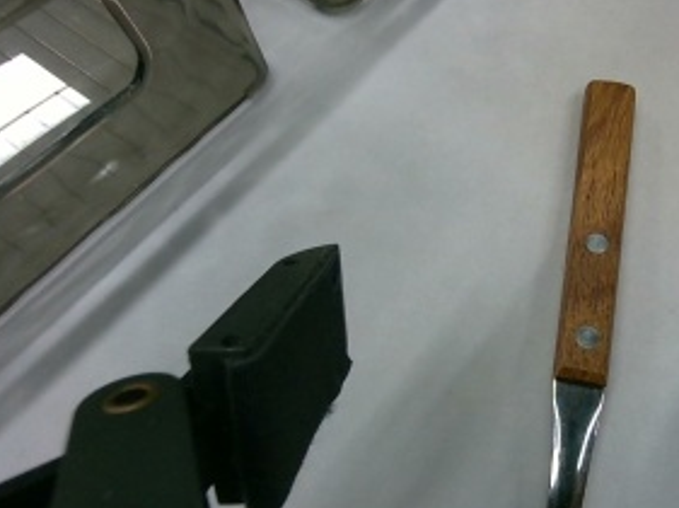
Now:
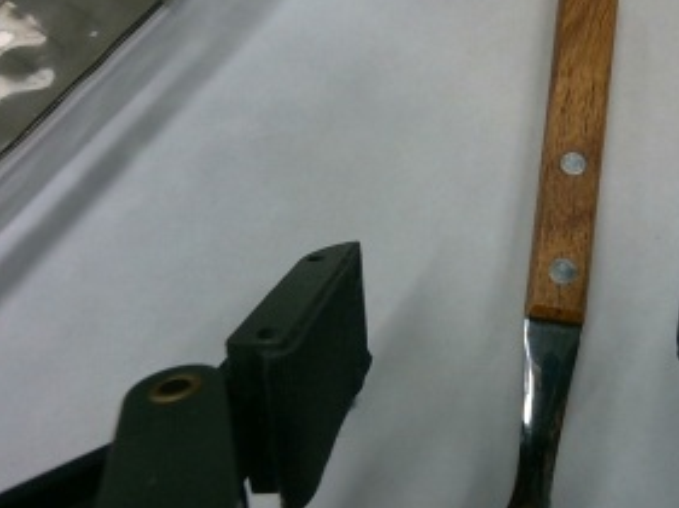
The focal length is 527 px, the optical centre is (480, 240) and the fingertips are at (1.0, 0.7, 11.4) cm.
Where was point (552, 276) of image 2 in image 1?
[578, 342]
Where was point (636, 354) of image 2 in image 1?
[654, 416]
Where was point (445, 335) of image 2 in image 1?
[479, 392]
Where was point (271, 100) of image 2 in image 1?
[334, 179]
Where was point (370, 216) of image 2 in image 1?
[415, 283]
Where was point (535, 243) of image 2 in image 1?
[563, 312]
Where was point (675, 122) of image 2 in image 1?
out of view
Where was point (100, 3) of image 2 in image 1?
[199, 97]
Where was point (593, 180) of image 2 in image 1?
[614, 258]
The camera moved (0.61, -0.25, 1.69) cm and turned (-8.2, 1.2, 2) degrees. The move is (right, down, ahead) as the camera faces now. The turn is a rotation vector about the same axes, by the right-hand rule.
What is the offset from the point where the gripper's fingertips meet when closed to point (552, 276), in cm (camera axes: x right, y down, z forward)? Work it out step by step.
In image 1: (578, 342)
Lens distortion: small
Corrected for the turn = (578, 342) rotated by (8.2, -1.2, -2) degrees = (567, 262)
Parallax in x = 567 − 552 = 15 px
Pixels from centre = 567 − 480 = 87 px
Depth = (focal length × move right − pixels from centre × move ahead) ÷ parallax = (527 × 0.61 − 87 × 1.69) ÷ 15 = (321.47 − 147.03) ÷ 15 = 174.44 ÷ 15 = 11.6 cm
Right of the camera = (x − centre x) × depth ÷ focal length = (552 − 480) × 11.6 ÷ 527 = 1.6 cm
Down from the camera = (y − centre y) × depth ÷ focal length = (276 − 240) × 11.6 ÷ 527 = 0.8 cm
Offset = (right, down, depth) − fingertips = (1.6, 0.8, 11.6) − (1.0, 0.7, 11.4) = (0.6, 0.1, 0.2) cm
Between the fingers? yes
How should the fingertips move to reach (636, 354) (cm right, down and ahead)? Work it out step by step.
In image 1: (654, 416)
Lens distortion: small
Corrected for the turn = (654, 416) rotated by (8.2, -1.2, -2) degrees = (640, 329)
Parallax in y = 329 − 354 = -25 px
Pixels from centre = 329 − 240 = 89 px
Depth = (focal length × move down − pixels from centre × move ahead) ÷ parallax = (527 × (-0.25) − 89 × 1.69) ÷ (-25) = (-131.75 − 150.41) ÷ (-25) = -282.16 ÷ (-25) = 11.3 cm
Right of the camera = (x − centre x) × depth ÷ focal length = (636 − 480) × 11.3 ÷ 527 = 3.3 cm
Down from the camera = (y − centre y) × depth ÷ focal length = (354 − 240) × 11.3 ÷ 527 = 2.4 cm
Offset = (right, down, depth) − fingertips = (3.3, 2.4, 11.3) − (1.0, 0.7, 11.4) = (2.3, 1.7, -0.1) cm
Between the fingers? maybe
